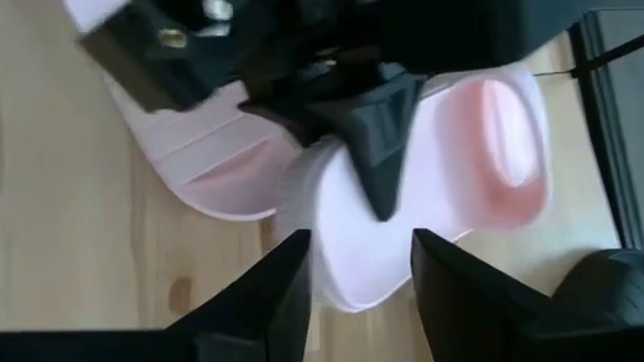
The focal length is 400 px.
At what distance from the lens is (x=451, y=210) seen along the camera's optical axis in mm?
217

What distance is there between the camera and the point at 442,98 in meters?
0.195

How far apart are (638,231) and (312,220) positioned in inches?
80.23

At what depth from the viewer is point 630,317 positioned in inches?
12.50

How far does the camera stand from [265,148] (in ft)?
1.164

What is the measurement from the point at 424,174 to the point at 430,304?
12.0 centimetres

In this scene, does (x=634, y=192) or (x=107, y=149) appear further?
(x=634, y=192)

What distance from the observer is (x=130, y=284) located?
306 millimetres

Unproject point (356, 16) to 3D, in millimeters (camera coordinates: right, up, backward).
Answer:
(12, 59, -145)

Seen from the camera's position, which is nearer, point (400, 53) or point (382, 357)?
point (400, 53)

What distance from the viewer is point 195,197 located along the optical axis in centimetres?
33.0

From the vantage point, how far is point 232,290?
0.071 metres

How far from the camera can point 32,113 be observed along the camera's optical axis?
0.303 metres

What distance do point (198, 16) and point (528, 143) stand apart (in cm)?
16.9

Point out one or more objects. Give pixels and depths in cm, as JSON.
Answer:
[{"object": "footbed", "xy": [436, 176], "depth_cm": 20.8}]

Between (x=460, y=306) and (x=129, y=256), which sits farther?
(x=129, y=256)

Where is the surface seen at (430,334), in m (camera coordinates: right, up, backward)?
(0.025, -0.035, -0.092)

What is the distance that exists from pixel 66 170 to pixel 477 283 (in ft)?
1.051
